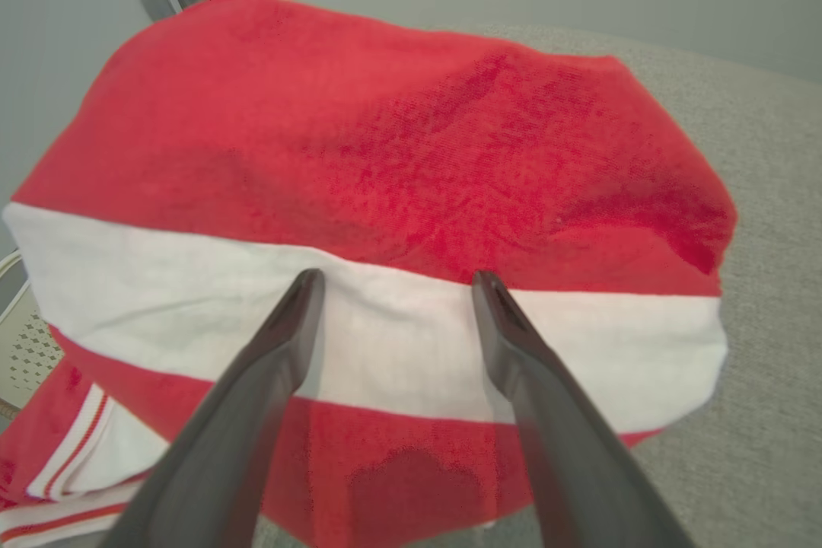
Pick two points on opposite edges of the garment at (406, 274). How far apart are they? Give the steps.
Physical size ≈ 21.2 cm
Edges: (29, 273), (717, 275)
Size in the image = sqrt((717 - 29)^2 + (275 - 273)^2) = 688 px
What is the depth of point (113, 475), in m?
0.118
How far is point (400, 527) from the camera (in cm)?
9.5
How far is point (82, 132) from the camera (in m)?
0.107
